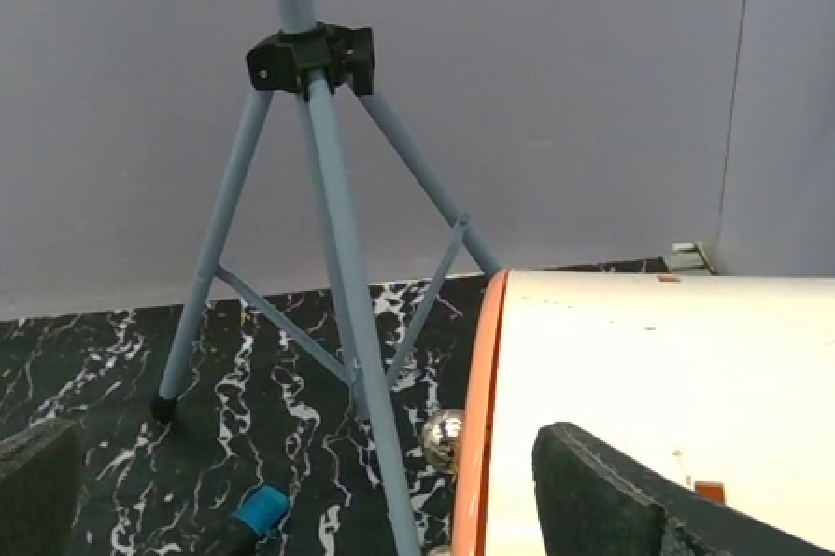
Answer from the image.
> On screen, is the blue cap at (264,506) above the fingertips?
no
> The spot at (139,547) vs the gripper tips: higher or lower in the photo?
lower
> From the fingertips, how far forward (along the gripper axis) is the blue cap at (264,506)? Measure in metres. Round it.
around 0.18 m
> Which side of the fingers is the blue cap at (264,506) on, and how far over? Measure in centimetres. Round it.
4 cm to the left
